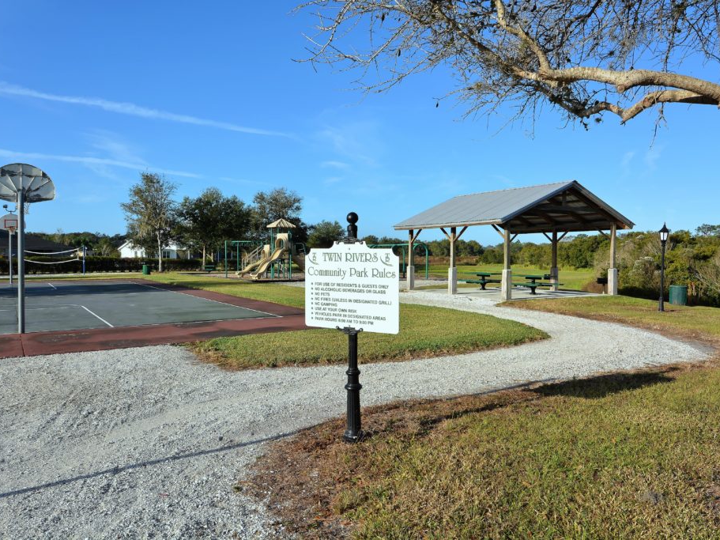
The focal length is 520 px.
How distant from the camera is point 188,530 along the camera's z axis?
3217 millimetres

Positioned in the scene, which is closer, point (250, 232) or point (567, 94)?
point (567, 94)

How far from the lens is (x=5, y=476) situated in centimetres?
403

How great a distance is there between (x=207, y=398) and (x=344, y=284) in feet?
8.73

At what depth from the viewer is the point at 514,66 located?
614cm

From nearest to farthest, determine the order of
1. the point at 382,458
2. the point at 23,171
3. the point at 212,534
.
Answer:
the point at 212,534 < the point at 382,458 < the point at 23,171

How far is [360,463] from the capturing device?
13.5ft

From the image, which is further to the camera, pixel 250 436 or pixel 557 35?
pixel 557 35

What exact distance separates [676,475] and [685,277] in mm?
24884

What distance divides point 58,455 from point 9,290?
24281 mm

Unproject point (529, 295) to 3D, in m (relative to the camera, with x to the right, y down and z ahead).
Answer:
(6.89, 1.03, 21.29)

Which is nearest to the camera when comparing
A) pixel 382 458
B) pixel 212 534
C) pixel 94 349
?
pixel 212 534

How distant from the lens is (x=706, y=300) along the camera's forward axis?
77.1ft

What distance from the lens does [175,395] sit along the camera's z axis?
635 centimetres

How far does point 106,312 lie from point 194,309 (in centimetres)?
249

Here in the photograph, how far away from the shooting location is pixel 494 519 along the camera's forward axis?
10.5 feet

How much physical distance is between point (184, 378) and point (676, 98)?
664 cm

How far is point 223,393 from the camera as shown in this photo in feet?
21.2

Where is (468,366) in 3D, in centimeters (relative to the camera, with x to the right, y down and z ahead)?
(166, 148, 806)

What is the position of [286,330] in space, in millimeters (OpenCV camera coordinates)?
(-1662, 1359, 11819)

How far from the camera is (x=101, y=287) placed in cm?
2719

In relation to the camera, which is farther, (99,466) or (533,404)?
(533,404)

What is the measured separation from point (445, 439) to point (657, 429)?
6.51 ft
